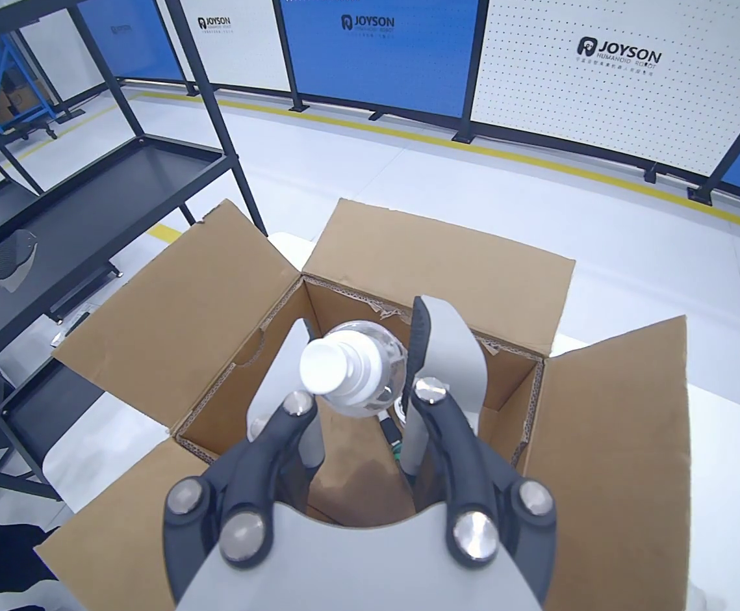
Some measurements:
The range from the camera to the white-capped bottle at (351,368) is 3.5 inches.
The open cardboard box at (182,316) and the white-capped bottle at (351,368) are 11.2 inches apart.
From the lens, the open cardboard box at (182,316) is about 12.2 inches away.
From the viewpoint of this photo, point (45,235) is 23.3 inches away.
